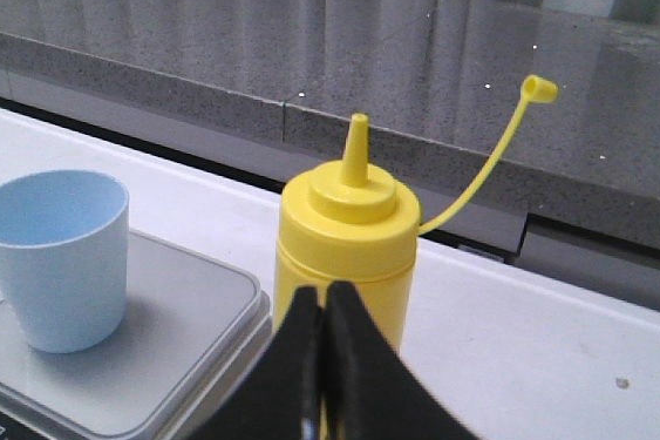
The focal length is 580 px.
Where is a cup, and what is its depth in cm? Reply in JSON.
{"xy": [54, 254], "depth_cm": 27.9}
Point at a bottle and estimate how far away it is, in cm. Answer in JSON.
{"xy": [347, 238], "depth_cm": 22.6}
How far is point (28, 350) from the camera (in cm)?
33.0
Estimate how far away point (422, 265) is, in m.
0.486
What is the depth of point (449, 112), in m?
0.532
